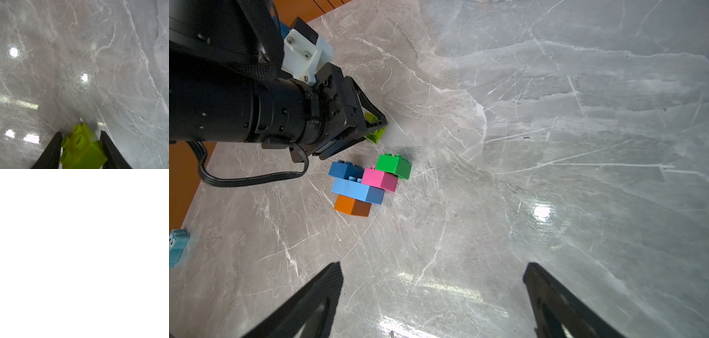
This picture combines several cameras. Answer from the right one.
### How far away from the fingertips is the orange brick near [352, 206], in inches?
6.9 inches

